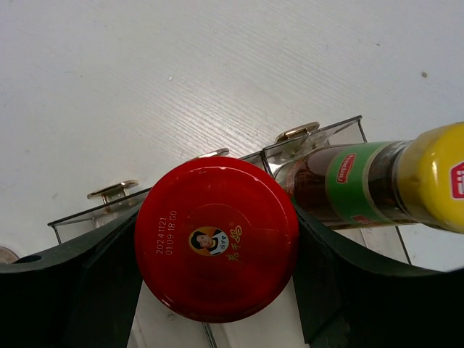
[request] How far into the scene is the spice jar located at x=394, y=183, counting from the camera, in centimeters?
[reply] The range from the camera to the spice jar located at x=394, y=183 is 9.2 centimeters.
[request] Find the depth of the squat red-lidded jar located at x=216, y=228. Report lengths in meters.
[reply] The distance between the lens and the squat red-lidded jar located at x=216, y=228 is 0.109 meters.
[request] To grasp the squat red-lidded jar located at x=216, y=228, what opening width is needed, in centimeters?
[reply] The width of the squat red-lidded jar located at x=216, y=228 is 6.3 centimeters.
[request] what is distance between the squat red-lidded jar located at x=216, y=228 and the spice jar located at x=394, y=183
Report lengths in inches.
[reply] The straight-line distance between the squat red-lidded jar located at x=216, y=228 and the spice jar located at x=394, y=183 is 2.5 inches.
